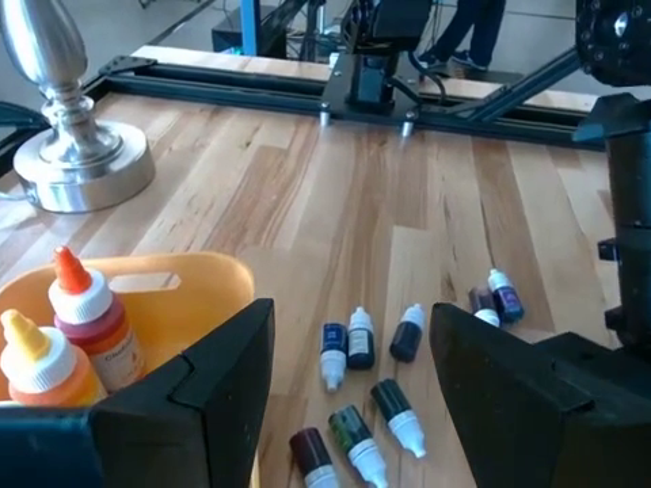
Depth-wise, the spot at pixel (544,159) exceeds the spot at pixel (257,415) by 44.8 centimetres.
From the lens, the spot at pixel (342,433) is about 25.9 centimetres away.
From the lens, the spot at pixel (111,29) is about 349.0 centimetres away.
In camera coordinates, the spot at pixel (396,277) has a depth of 37.7 centimetres.
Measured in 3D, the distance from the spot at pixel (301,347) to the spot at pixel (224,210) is 17.8 centimetres.
